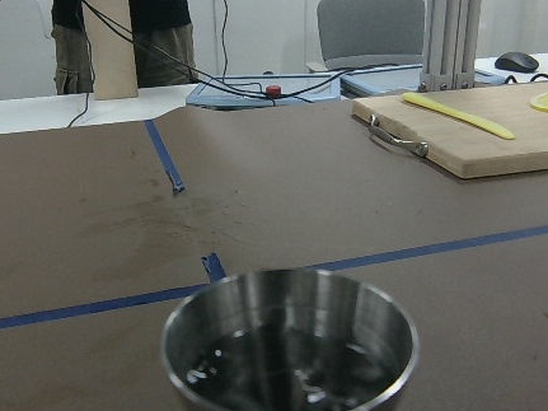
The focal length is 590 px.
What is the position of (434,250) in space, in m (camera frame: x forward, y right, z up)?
(0.390, 0.104, -0.029)

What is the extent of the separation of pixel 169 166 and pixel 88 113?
2.220 feet

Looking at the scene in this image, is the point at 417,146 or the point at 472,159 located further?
the point at 417,146

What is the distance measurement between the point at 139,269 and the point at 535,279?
0.240 meters

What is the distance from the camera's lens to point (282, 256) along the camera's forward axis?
385 millimetres

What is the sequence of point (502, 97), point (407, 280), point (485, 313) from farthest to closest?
1. point (502, 97)
2. point (407, 280)
3. point (485, 313)

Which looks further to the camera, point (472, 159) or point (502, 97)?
point (502, 97)

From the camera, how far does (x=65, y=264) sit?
0.379 meters

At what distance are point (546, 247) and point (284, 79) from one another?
0.935 metres

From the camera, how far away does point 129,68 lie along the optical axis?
1250 mm

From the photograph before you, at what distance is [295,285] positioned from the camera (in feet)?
0.664

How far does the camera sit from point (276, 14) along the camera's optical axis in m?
2.635

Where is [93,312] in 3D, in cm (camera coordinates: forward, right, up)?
(32.9, -10.1, -6.0)

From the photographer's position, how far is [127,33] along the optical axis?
1.228m

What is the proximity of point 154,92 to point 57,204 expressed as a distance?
89.7 cm

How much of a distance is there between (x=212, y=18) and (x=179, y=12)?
994 millimetres

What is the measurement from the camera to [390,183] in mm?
497

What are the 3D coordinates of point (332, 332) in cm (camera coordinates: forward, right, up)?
(19.5, 1.9, -4.2)

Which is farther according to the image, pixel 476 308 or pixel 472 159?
pixel 472 159

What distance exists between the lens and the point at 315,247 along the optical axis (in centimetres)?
39.6

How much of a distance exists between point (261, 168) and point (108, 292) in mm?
227

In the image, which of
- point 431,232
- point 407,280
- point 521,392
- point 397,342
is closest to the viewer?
point 397,342

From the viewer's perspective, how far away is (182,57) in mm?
1649
